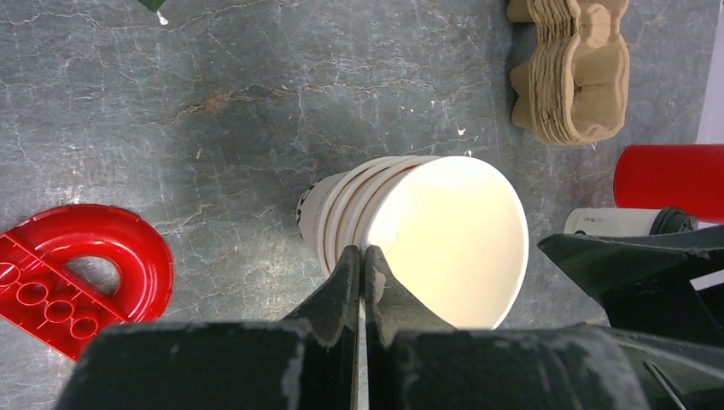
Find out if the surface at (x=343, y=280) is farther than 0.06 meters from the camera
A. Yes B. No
A
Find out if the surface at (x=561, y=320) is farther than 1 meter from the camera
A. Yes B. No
B
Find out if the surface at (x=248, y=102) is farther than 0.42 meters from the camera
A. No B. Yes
A
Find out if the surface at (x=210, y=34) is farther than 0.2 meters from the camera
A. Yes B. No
A
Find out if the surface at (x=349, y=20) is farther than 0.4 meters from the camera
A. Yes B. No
B
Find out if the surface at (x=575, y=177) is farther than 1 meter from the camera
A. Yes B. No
B
